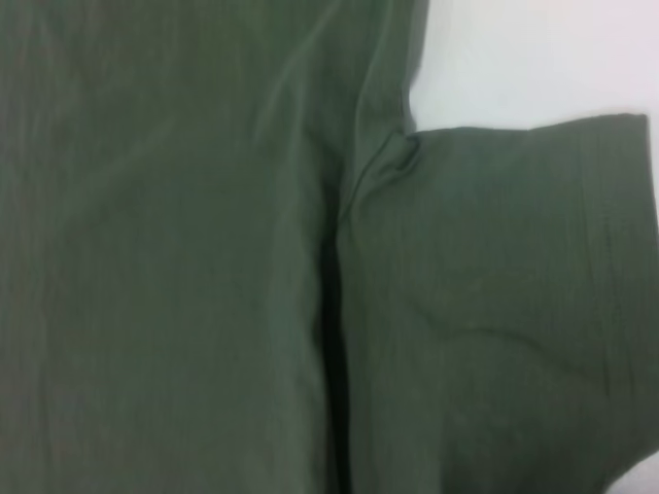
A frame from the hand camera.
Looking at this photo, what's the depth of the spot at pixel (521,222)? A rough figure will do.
Approximately 214mm
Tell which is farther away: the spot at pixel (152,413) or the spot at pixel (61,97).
The spot at pixel (61,97)
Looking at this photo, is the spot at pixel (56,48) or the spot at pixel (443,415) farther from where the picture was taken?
The spot at pixel (56,48)
